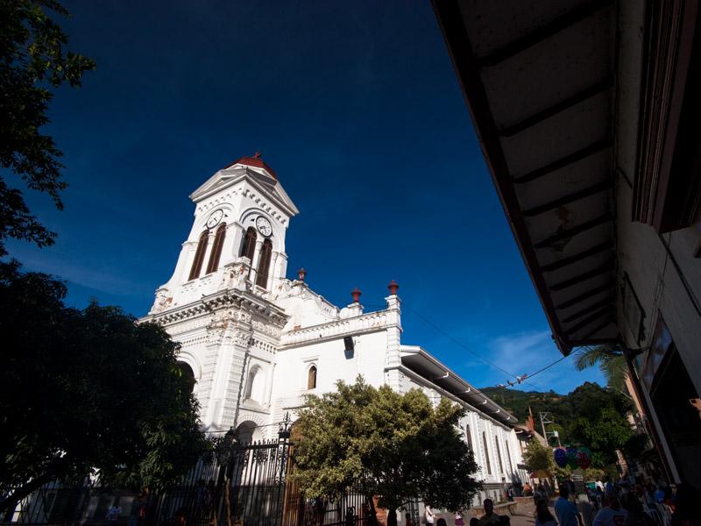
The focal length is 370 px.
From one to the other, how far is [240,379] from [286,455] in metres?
8.84

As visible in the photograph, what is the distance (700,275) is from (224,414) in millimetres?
17916

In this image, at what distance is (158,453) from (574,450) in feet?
45.5

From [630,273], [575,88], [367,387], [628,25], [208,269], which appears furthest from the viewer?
[208,269]

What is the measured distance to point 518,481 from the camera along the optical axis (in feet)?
104

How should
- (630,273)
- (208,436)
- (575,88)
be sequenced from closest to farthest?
(575,88) < (630,273) < (208,436)

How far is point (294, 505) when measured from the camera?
389 inches

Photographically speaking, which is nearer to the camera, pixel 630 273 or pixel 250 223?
pixel 630 273

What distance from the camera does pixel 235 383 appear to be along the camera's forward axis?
18.0 meters

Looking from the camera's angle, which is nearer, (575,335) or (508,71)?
(508,71)

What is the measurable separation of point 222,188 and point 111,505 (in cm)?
1849

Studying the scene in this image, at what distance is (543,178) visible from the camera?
12.1 feet

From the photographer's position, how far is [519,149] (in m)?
3.37

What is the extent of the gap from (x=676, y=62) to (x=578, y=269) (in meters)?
4.38

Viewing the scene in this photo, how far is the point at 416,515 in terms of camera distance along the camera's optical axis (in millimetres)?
12695

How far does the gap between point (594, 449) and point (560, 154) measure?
97.3 ft

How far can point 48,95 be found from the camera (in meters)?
7.04

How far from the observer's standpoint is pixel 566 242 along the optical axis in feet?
15.5

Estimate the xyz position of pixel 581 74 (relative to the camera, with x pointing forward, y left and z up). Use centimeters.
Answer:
(293, -188, 153)

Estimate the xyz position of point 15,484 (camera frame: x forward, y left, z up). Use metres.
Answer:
(9.15, 8.03, -5.31)

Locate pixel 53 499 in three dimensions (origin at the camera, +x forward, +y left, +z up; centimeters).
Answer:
(1539, 1200, -957)

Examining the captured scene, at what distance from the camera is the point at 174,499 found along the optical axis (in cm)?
1571

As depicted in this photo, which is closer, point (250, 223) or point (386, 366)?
point (386, 366)
